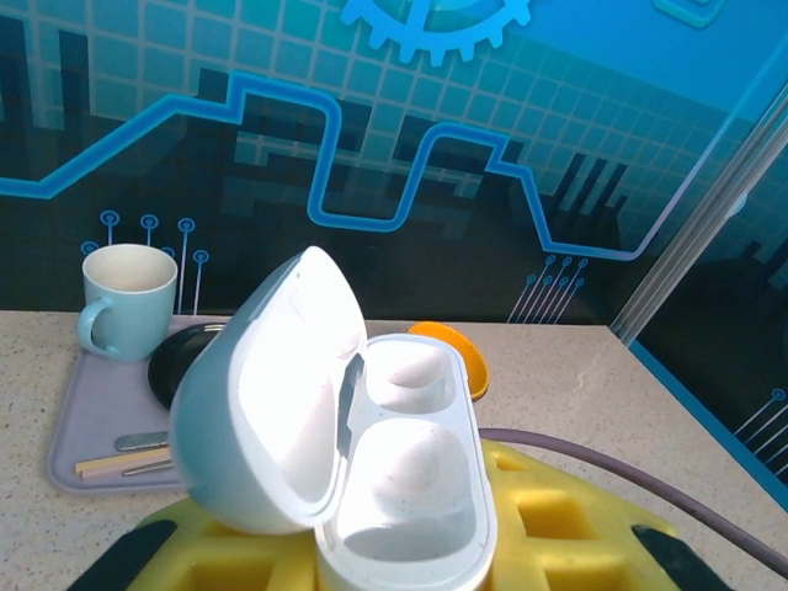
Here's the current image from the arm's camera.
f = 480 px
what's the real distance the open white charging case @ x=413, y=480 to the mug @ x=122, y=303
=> The actual distance between the open white charging case and the mug is close to 0.455 m.
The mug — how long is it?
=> In real life, the mug is about 0.120 m long.
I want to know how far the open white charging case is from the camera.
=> The distance from the camera to the open white charging case is 0.068 m.
